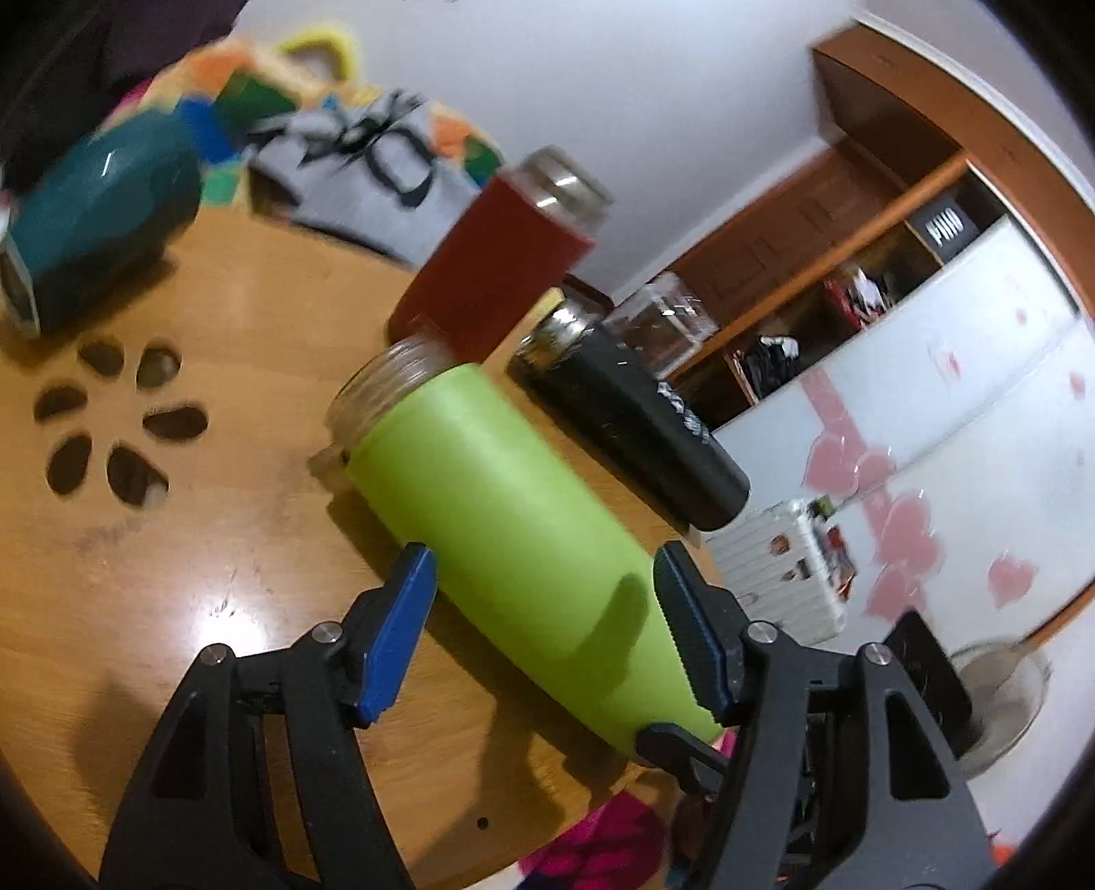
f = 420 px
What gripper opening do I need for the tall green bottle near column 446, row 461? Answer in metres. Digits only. 0.06
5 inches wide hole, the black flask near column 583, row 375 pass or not yes
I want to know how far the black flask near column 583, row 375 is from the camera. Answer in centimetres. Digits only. 26
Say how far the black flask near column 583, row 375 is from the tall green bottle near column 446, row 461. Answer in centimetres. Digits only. 16
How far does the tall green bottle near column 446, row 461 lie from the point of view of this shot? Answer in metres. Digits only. 0.12
